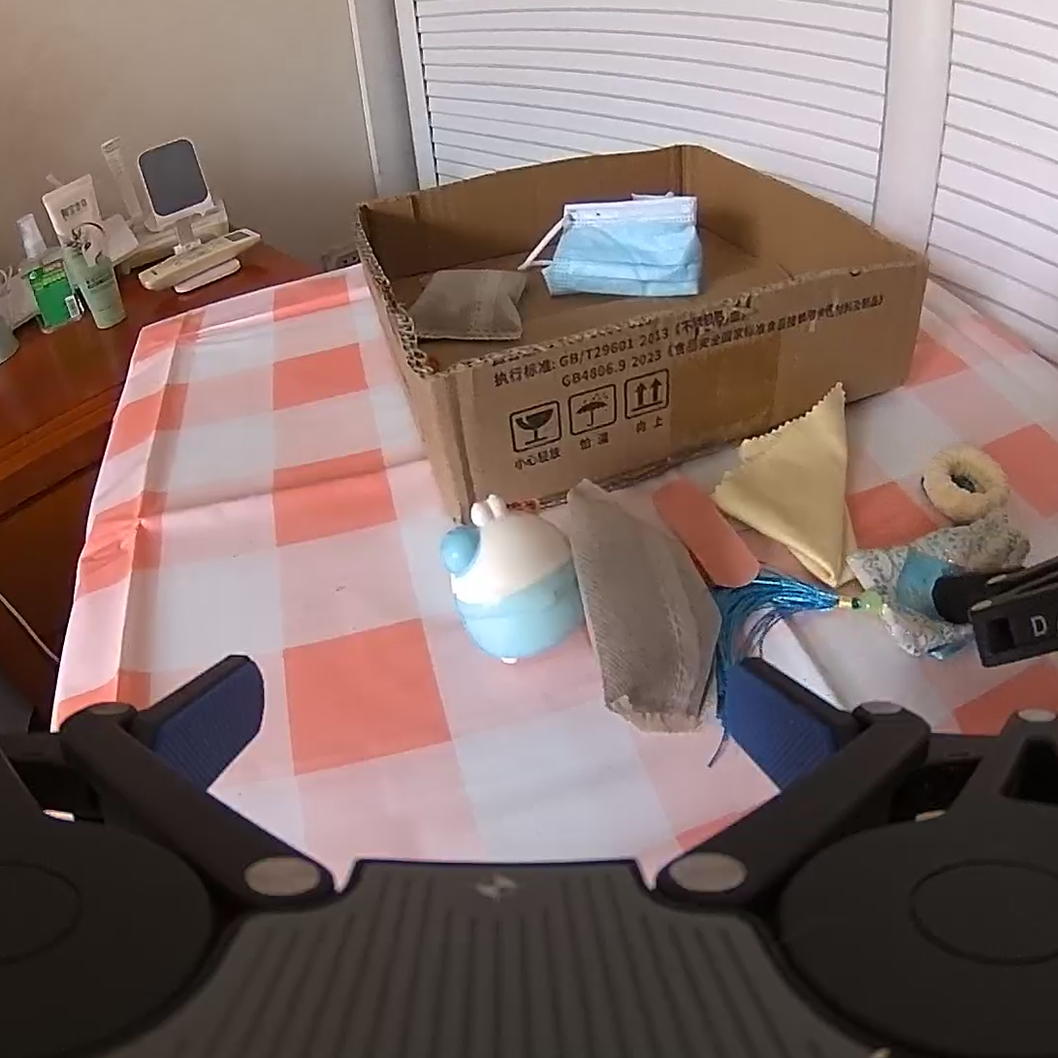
If the blue-and-white toy at 505,561 and the blue face mask at 640,245 were slid sideways until both sat on one line of sight from the camera, which would be hidden behind the other, the blue-and-white toy at 505,561 or the blue face mask at 640,245? Answer: The blue face mask
If y grows downward from the top of the photo, does the wooden nightstand at 10,442 have a bigger y than the blue face mask at 640,245? Answer: Yes
If the camera may only move in a straight line, which of the blue-and-white toy at 505,561 or the wooden nightstand at 10,442 is the shorter trip to bump? Answer: The blue-and-white toy
Would the blue face mask at 640,245 have to move leftward in the image to sit directly above or below the wooden nightstand at 10,442? Answer: Yes
Suppose I rotate this shot 90° counterclockwise to make it portrait. Will the wooden nightstand at 10,442 sit higher or lower in the frame than the blue face mask at 640,245? Answer: Lower
